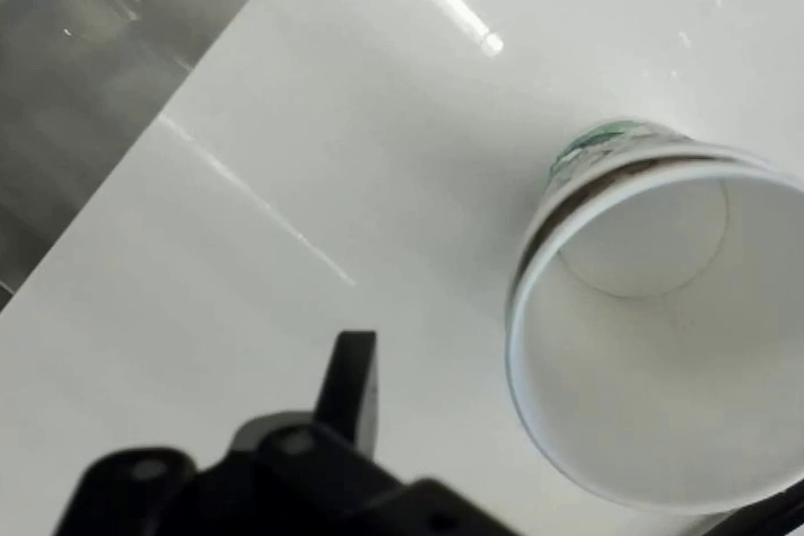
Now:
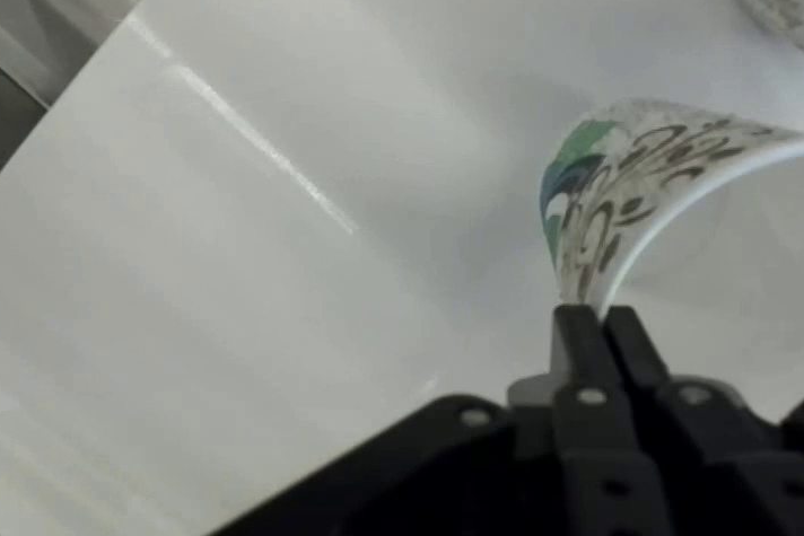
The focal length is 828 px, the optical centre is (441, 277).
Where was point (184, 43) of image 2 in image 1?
[65, 312]
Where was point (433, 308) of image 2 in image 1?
hidden
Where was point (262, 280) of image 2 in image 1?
hidden
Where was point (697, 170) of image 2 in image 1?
hidden
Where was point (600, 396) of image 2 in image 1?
on the gripper
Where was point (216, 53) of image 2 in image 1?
[91, 319]
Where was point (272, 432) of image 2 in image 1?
out of view
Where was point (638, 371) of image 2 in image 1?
on the gripper
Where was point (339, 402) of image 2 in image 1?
out of view
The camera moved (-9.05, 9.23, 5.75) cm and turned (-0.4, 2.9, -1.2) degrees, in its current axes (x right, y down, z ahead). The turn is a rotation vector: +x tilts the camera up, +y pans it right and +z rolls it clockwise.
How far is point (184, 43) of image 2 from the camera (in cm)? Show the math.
In image 1: (65, 312)
Lens distortion: small
Corrected for the turn = (65, 312) rotated by (0.4, -2.9, 1.2) degrees = (13, 298)
Shift in y = 298 - 43 = 255 px
Pixels from centre = 298 - 277 = 21 px
Depth = (focal length * move down - pixels from centre * move ahead) / shift = (828 * 9.23 - 21 * 5.75) / 255 = (7642.44 - 120.75) / 255 = 7521.69 / 255 = 29.5 cm
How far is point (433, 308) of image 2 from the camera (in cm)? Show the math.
In image 1: hidden, so can't triangulate
Estimated depth ≈ 32.6 cm
